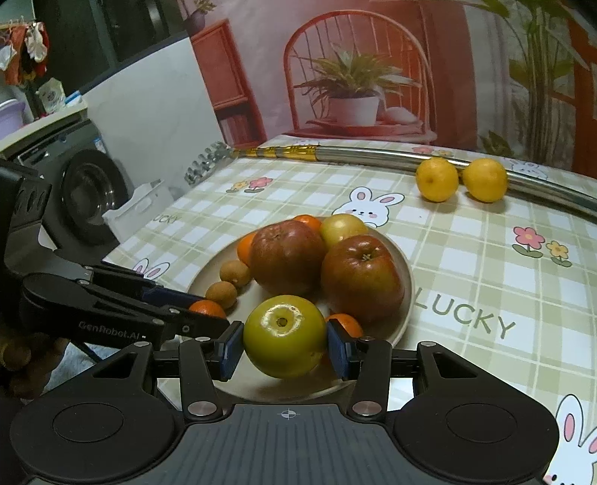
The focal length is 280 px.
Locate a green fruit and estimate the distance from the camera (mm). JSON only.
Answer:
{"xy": [285, 336], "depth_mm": 124}

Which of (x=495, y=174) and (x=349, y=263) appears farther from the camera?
(x=495, y=174)

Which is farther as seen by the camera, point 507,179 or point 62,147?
point 62,147

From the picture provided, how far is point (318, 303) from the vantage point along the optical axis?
23.2 cm

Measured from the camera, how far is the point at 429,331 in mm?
194

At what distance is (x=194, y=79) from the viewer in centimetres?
118.1

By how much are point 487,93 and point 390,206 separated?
491mm

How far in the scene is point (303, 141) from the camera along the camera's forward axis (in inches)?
25.10

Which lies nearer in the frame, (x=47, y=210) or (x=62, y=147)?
(x=47, y=210)

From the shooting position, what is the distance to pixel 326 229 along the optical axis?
248mm

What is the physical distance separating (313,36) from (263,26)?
0.16m

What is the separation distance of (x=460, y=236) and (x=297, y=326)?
0.23 meters

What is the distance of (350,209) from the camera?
35.0 cm

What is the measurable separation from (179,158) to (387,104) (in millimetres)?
1165

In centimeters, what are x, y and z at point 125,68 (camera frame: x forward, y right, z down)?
(106.4, -89.1, -94.3)

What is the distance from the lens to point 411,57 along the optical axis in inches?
21.13

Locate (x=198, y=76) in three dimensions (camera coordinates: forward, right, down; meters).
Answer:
(1.174, -0.490, -0.848)

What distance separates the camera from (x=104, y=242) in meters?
1.12
